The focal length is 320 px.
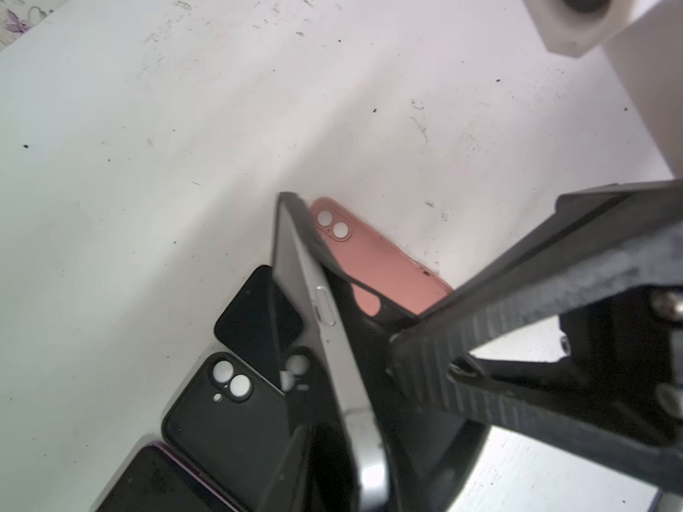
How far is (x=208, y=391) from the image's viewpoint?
0.253 meters

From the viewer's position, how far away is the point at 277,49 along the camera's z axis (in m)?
0.340

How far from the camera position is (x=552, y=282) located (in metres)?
0.074

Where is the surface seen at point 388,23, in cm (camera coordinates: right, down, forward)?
(5.1, -23.7, 35.0)

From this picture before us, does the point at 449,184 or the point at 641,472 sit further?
the point at 449,184

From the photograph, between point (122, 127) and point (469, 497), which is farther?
point (122, 127)

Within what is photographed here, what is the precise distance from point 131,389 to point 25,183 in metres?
0.209

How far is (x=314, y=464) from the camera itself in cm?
8.4

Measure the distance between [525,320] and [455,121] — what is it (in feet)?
0.953

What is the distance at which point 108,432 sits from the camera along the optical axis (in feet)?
0.819

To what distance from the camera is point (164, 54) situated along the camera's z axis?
33.7cm

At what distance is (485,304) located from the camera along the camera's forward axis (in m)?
0.081

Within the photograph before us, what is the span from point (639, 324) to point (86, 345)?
34.4 cm

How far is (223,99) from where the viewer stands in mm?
324

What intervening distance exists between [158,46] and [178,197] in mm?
164

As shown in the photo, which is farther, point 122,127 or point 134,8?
point 134,8

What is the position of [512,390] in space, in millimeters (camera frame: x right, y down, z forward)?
(47, 34, 85)
